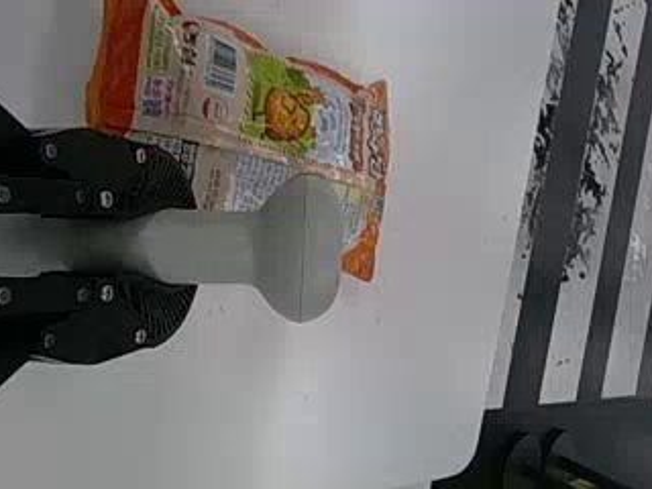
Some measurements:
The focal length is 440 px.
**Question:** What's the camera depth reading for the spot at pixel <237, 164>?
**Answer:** 11.0 inches

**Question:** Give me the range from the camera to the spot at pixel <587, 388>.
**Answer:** 97.3 inches

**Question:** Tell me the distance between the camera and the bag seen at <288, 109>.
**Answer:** 11.4 inches

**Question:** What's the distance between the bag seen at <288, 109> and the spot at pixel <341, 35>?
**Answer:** 5.4 inches

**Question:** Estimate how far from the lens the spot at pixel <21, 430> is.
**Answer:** 10.8 inches

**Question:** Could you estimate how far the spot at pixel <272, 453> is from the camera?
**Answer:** 15.0 inches

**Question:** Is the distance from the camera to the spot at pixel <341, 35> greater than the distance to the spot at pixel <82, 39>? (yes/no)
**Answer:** yes

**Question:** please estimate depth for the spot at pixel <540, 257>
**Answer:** 80.1 inches

